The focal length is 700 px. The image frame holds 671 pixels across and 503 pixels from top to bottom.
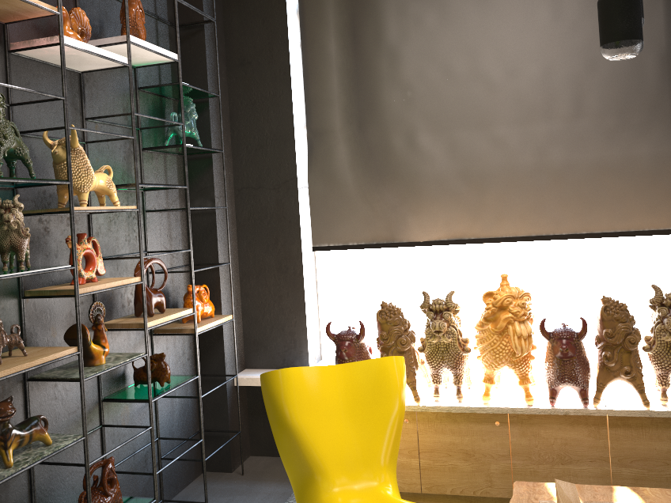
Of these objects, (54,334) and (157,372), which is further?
(157,372)

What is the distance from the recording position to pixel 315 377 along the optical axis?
9.99 ft

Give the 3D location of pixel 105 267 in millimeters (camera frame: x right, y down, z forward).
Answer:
(-1128, 79, 3412)

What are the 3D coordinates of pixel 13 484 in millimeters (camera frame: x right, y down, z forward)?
(-1266, 912, 2773)

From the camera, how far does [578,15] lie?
12.8 feet

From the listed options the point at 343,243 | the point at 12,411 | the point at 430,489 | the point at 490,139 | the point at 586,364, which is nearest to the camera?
the point at 12,411

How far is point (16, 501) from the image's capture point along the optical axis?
110 inches

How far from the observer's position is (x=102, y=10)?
3.44m

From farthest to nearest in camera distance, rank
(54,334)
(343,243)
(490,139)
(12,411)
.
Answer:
1. (343,243)
2. (490,139)
3. (54,334)
4. (12,411)

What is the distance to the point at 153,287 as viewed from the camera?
12.6ft

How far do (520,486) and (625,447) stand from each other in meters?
0.65

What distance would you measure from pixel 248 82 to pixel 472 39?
1.42 m

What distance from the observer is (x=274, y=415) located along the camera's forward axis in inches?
118

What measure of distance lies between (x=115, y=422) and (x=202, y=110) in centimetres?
187

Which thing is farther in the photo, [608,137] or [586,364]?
[608,137]

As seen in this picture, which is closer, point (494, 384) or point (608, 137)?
point (494, 384)

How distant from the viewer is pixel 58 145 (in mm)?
2845

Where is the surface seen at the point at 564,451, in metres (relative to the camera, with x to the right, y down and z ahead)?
(1.11, 0.96, 3.49)

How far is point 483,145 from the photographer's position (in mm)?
4075

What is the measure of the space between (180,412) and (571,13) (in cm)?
318

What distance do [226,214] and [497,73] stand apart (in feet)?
5.87

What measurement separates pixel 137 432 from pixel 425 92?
249 cm

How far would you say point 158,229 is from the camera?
12.9ft
